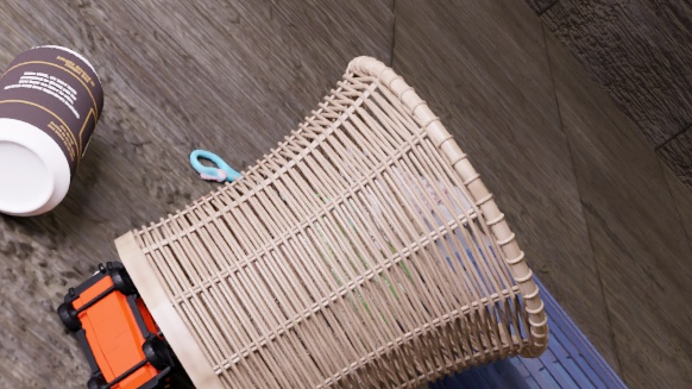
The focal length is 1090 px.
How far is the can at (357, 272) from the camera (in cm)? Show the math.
Edge pixels: (349, 194), (389, 339)
Real span: about 13.3 cm
Span in the image = sqrt((389 - 349)^2 + (339 - 194)^2) = 150 px
Distance from the camera = focal length * real span / span in the image = 1090 * 13.3 / 150 = 96.6 cm
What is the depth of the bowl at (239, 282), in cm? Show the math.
Edge pixels: (161, 278), (310, 200)
Real span: about 12.7 cm
Span in the image = sqrt((310 - 161)^2 + (278 - 200)^2) = 168 px
Distance from the camera = focal length * real span / span in the image = 1090 * 12.7 / 168 = 82.4 cm
